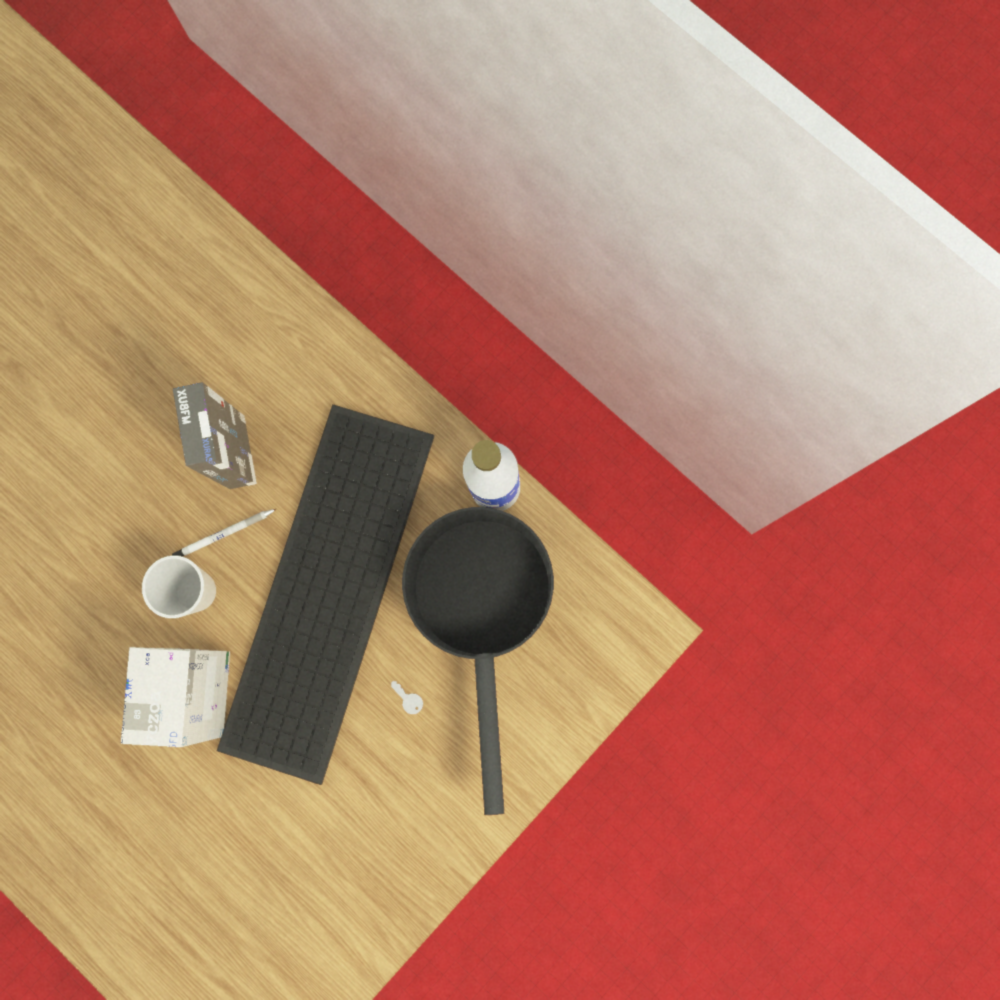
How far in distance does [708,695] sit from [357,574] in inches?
35.71

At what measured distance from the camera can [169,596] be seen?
4.558 feet

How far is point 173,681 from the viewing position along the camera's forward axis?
124.0 centimetres

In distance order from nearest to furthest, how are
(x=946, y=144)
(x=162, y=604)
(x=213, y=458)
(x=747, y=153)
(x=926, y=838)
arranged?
(x=747, y=153) → (x=213, y=458) → (x=162, y=604) → (x=926, y=838) → (x=946, y=144)

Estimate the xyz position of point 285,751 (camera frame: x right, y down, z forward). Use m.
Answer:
(-0.250, 0.293, 1.370)

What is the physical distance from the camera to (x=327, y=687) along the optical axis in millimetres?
1381

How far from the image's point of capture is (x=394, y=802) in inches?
54.11

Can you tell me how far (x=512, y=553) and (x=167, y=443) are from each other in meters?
0.445

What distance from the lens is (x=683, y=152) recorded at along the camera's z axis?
104.9 centimetres

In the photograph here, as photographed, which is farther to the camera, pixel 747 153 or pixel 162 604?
pixel 162 604

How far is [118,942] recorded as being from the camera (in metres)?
1.365

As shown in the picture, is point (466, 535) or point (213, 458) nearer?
point (213, 458)

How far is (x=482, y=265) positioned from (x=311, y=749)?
94.2cm

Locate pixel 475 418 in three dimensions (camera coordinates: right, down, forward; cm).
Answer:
(-4.5, -15.0, 216.0)

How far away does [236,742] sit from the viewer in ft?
4.507

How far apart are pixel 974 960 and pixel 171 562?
153.0 centimetres

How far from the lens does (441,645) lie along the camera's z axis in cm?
132.1
